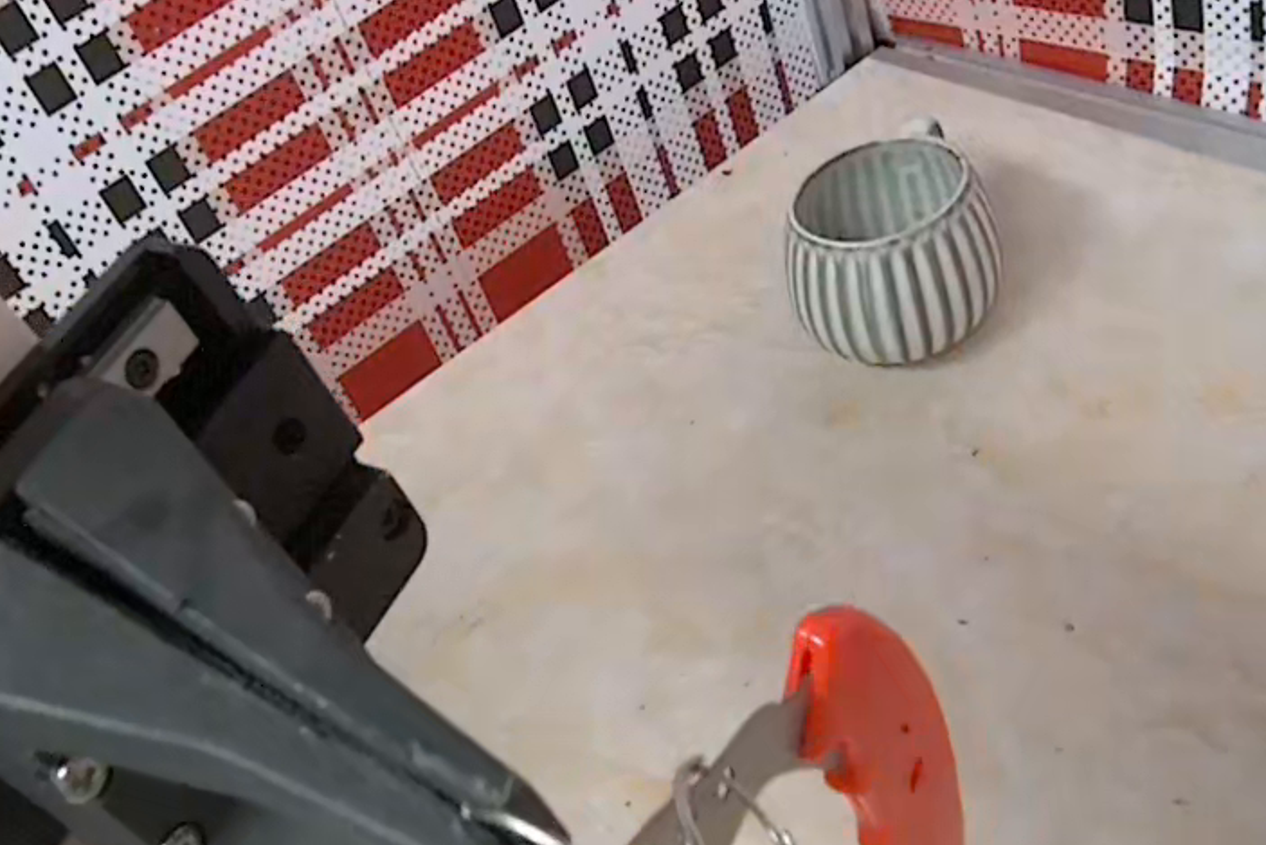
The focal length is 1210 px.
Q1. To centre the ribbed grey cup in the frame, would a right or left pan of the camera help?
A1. Right

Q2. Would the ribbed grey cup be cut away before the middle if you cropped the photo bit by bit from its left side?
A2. No

